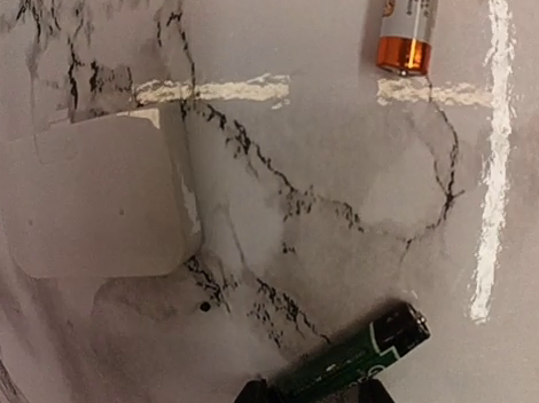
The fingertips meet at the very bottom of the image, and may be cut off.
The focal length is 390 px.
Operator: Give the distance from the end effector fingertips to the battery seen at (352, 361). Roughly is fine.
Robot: Around 2 centimetres.
